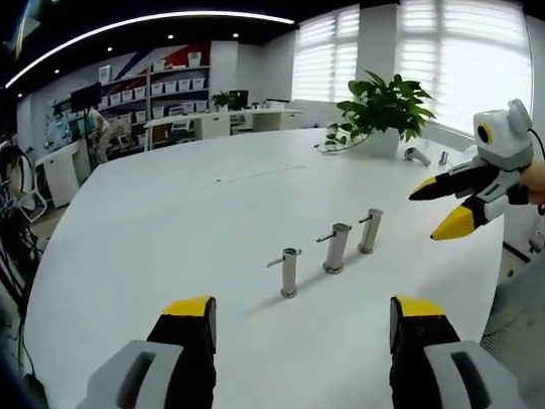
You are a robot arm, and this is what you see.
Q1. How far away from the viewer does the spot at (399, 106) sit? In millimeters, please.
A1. ~639 millimeters

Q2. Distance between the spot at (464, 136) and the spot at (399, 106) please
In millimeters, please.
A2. ~1650 millimeters

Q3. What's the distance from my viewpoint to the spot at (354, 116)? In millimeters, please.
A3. ~750 millimeters

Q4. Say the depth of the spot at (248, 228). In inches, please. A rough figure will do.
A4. ~14 inches

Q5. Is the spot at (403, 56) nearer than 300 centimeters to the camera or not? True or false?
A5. true

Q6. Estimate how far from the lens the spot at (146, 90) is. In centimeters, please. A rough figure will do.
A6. ~364 centimeters

